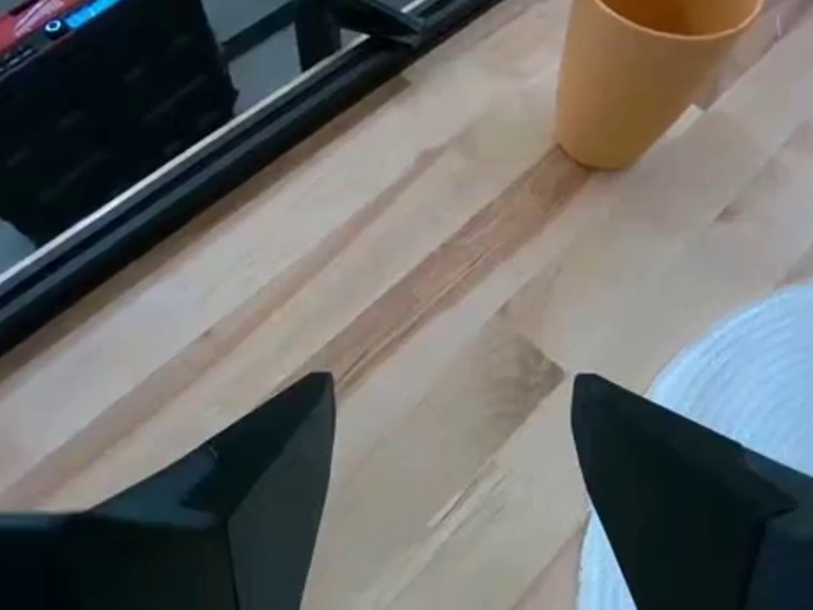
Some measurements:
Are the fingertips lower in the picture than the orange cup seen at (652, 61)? yes
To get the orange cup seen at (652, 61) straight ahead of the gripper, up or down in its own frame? up
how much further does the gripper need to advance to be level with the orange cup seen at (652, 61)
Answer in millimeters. roughly 190 mm
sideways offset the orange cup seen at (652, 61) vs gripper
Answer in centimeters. right 10.6 cm
